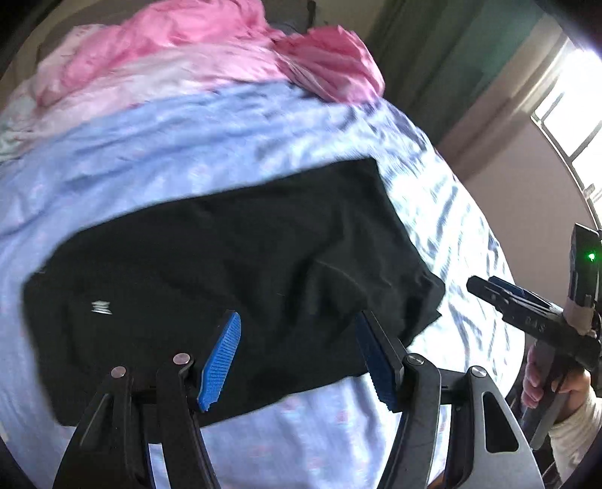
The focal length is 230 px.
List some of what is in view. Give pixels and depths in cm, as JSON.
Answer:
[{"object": "blue striped bedsheet", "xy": [158, 138], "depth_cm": 25.3}, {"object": "black pants", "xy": [233, 278], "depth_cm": 23.5}]

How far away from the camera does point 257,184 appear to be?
0.272 metres

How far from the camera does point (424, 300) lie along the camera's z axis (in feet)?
0.970

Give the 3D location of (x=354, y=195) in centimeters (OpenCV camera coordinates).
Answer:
(8.5, -8.9, 32.8)

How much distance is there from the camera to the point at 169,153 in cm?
27.1

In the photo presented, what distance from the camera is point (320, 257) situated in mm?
280

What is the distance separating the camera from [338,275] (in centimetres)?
27.8

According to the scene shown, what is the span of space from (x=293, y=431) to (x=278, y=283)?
16.6cm

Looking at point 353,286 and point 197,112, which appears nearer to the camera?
point 353,286

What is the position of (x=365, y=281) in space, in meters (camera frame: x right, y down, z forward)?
(0.085, 0.033, 0.281)

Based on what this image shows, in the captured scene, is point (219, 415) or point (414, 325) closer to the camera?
point (219, 415)

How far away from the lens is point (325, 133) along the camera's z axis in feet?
1.227

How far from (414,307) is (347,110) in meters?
0.422

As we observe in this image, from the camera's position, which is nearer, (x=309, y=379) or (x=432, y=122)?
(x=309, y=379)

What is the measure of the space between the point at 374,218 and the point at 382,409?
26.3cm

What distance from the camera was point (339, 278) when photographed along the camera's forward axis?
276 millimetres

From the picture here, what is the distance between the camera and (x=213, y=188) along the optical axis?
0.276 metres

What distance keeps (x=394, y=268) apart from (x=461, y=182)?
1.283 m
